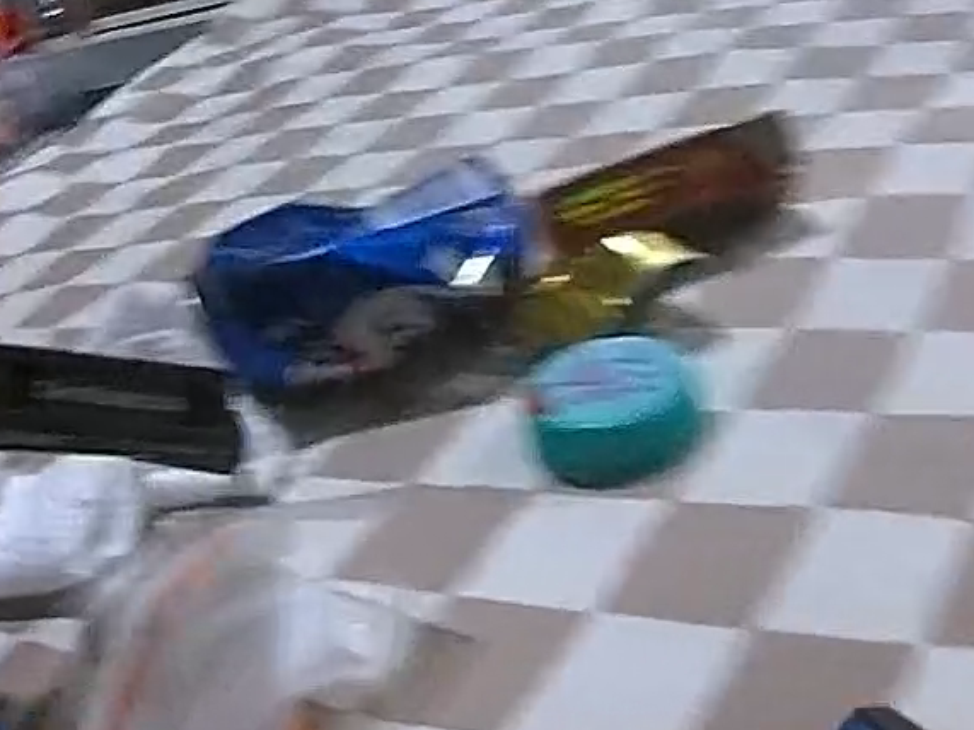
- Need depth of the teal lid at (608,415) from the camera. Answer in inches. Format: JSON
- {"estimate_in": 13}
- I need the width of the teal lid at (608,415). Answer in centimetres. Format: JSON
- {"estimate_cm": 5}
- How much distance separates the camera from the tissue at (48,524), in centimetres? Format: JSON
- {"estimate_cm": 36}
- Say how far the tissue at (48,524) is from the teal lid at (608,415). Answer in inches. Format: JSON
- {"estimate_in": 6}
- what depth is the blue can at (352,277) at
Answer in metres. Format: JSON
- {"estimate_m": 0.37}
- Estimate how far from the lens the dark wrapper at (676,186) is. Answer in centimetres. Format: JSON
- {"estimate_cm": 39}
